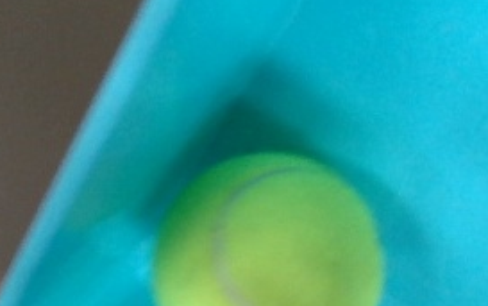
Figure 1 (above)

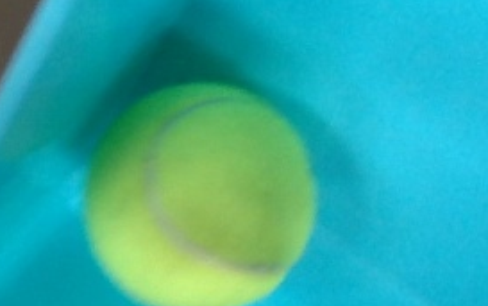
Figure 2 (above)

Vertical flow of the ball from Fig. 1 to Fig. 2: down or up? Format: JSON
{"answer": "up"}
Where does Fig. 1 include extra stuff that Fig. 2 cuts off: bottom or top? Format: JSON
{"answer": "top"}
